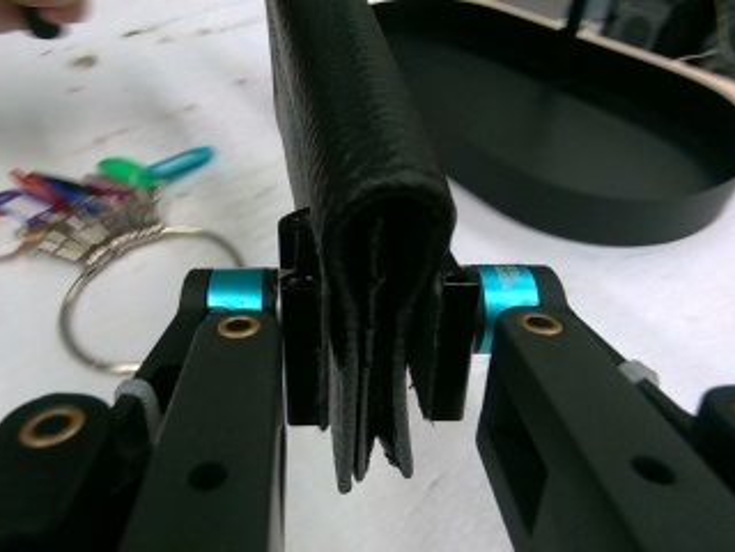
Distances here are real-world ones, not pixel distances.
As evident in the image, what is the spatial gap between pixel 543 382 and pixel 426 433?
0.130 meters

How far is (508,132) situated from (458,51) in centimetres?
12.7

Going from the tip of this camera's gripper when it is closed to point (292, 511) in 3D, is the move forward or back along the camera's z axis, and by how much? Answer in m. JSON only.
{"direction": "forward", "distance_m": 0.054}

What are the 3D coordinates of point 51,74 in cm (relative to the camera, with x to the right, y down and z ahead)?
(-26.9, -17.1, 39.9)

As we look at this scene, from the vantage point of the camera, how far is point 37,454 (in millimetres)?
50

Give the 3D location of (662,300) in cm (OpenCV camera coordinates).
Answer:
(13.1, 1.1, 23.4)

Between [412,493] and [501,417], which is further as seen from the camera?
[412,493]

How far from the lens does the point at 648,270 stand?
0.247m

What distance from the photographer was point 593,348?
0.240ft

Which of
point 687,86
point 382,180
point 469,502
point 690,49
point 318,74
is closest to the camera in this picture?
point 382,180

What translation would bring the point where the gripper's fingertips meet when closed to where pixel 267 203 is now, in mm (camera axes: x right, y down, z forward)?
(-55, -47, 166)

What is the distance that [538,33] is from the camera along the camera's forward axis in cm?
37.9

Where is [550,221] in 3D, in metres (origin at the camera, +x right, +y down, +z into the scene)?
(0.090, -0.027, 0.257)

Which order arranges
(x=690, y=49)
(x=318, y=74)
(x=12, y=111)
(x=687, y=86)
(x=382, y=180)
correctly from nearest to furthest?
1. (x=382, y=180)
2. (x=318, y=74)
3. (x=687, y=86)
4. (x=12, y=111)
5. (x=690, y=49)

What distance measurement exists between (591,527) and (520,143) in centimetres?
30.0

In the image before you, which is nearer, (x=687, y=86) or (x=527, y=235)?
(x=527, y=235)

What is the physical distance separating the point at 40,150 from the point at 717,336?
39.5cm

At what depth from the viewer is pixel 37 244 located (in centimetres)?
24.4

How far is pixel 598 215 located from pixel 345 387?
198 millimetres

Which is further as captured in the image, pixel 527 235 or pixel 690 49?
pixel 690 49

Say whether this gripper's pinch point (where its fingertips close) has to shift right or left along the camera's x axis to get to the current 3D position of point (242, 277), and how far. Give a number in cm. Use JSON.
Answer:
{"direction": "left", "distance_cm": 2.1}

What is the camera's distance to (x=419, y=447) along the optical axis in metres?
0.184

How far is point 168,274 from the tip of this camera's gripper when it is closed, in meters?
0.161

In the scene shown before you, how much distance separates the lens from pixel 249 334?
0.073 meters

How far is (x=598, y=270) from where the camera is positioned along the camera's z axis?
0.246 meters

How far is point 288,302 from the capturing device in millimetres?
84

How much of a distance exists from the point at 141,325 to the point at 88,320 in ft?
0.085
